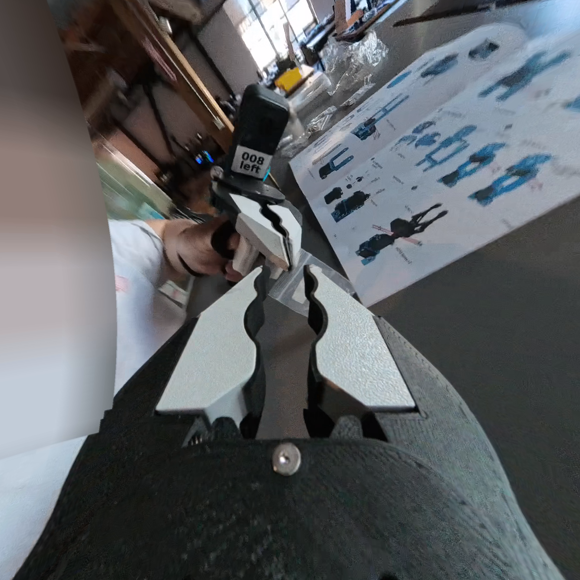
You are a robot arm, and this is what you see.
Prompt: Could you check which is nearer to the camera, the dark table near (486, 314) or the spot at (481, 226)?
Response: dark table near (486, 314)

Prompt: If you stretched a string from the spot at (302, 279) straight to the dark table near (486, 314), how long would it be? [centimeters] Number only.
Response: 11.2

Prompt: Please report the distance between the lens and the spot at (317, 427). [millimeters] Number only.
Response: 155

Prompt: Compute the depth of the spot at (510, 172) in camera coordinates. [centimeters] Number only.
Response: 18.4

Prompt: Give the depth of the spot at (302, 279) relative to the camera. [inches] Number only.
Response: 6.9

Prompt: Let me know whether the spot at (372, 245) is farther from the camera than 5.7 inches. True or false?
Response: True

